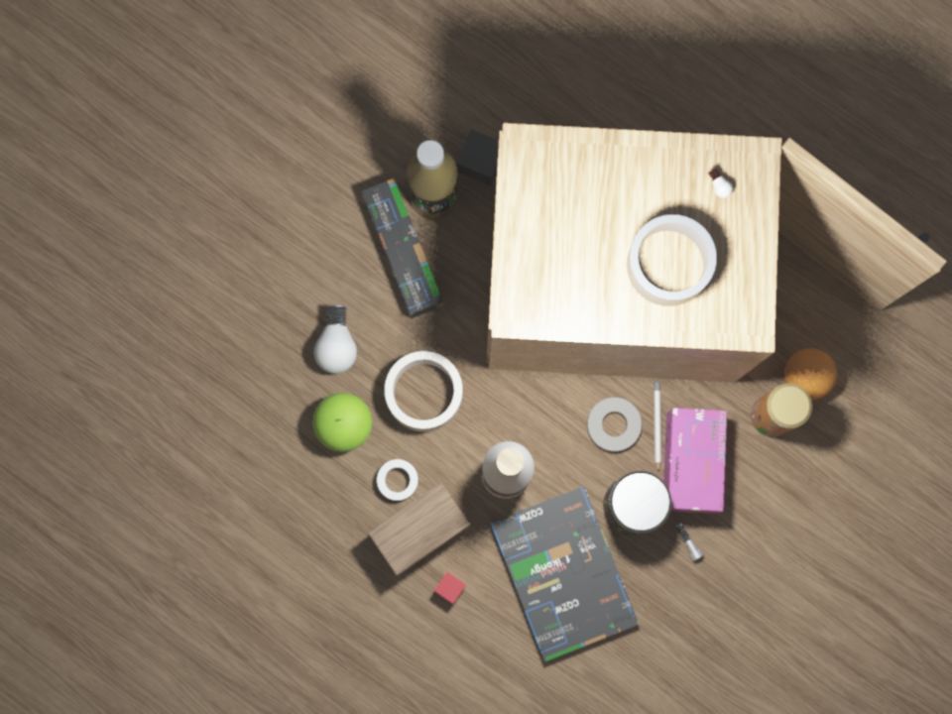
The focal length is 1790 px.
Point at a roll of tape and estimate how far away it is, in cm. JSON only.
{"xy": [625, 413], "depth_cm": 221.9}
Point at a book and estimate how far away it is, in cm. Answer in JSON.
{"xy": [564, 573], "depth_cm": 219.6}
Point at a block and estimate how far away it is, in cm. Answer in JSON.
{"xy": [418, 529], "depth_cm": 215.7}
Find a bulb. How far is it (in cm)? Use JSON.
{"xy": [720, 183], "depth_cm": 195.7}
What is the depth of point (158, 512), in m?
2.219
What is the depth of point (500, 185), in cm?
197.3
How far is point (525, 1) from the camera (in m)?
2.304
